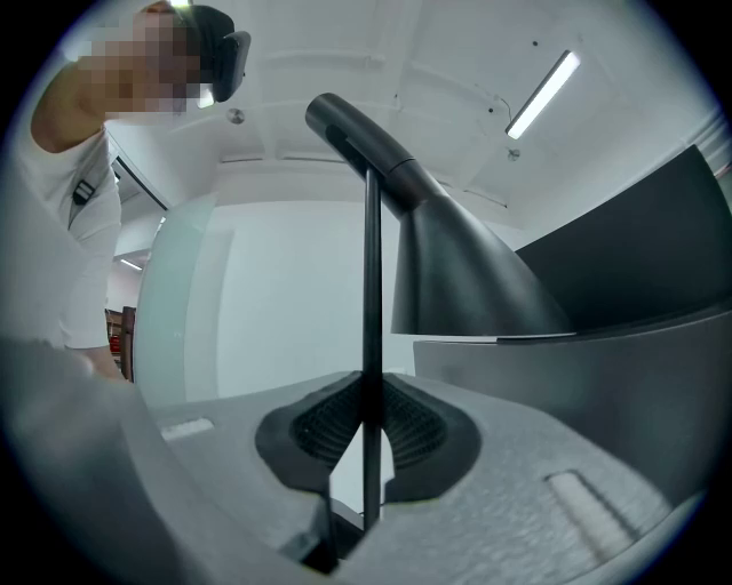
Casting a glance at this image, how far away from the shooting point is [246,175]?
2010mm

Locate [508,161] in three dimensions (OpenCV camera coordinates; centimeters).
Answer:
(231.6, -210.7, 197.6)

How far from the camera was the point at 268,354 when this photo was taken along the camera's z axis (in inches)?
52.29

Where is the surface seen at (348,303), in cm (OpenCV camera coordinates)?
(-17.5, 12.7, 154.7)

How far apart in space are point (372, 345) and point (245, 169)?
328.8cm

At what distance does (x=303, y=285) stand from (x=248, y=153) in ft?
8.376

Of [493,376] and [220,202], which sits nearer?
[493,376]

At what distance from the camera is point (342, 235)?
1.738 metres

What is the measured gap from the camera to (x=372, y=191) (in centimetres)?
12.7

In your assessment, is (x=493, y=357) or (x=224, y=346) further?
(x=224, y=346)

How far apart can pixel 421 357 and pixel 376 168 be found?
0.632 meters

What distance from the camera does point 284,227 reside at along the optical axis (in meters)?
1.668

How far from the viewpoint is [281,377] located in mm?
1297

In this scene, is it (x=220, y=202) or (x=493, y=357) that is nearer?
(x=493, y=357)

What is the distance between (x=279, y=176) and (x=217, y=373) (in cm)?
256.3

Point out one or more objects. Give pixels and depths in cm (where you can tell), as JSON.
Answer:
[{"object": "cone shade", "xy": [459, 273]}, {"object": "thin straight pole", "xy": [373, 286], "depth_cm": 11.5}]

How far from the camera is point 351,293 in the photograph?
157.8cm

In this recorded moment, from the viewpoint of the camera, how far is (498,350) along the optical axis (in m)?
0.277
